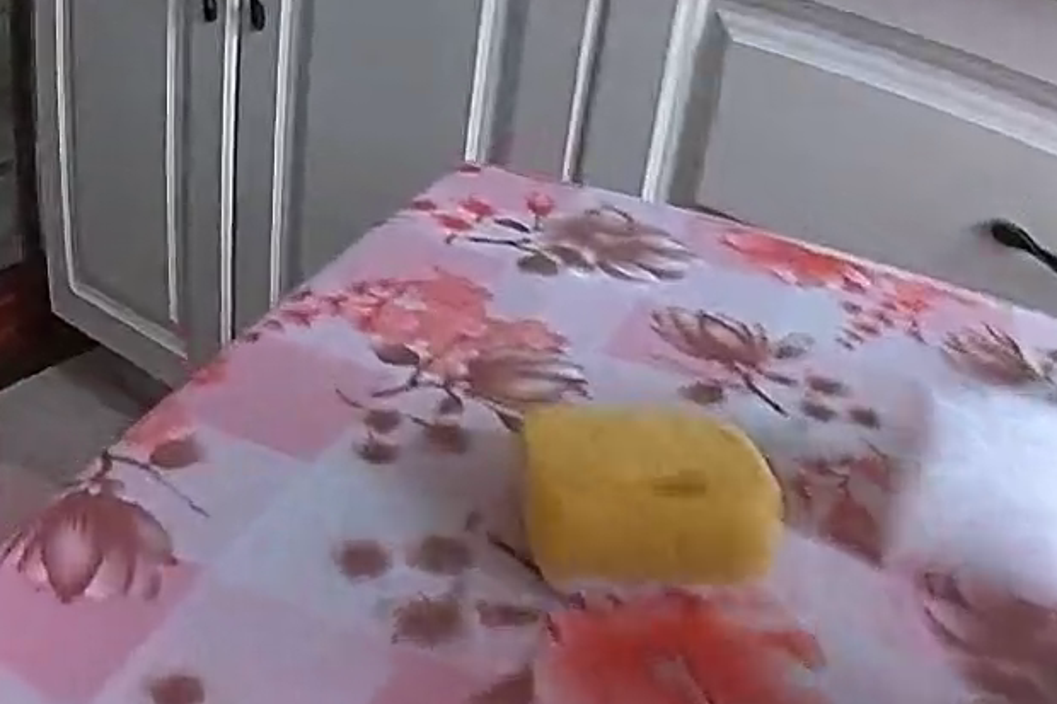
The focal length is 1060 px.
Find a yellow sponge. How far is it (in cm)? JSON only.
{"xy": [633, 495], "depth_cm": 26.3}
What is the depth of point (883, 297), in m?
0.466
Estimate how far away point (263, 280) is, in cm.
103.3
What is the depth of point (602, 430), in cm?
28.6
